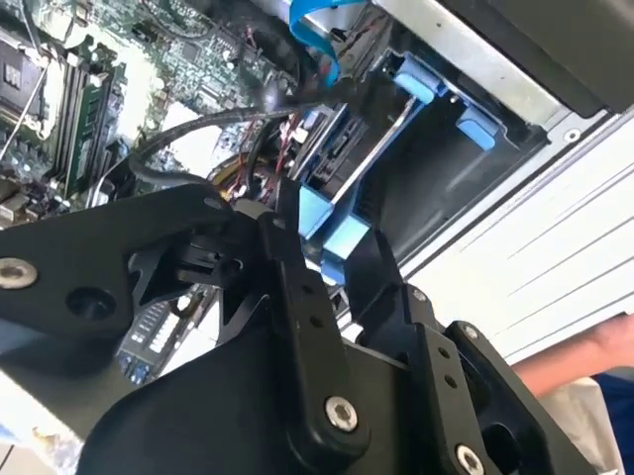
<question>Report the depth value at pixel column 82, row 71. Roughly is fine.</question>
<answer>0.32m</answer>
<question>Report the depth value at pixel column 26, row 281. Roughly is fine.</question>
<answer>0.06m</answer>
<question>Report the depth value at pixel column 608, row 341. Roughly is fine.</question>
<answer>0.54m</answer>
<question>Report the depth value at pixel column 72, row 355. Roughly is fine.</question>
<answer>0.06m</answer>
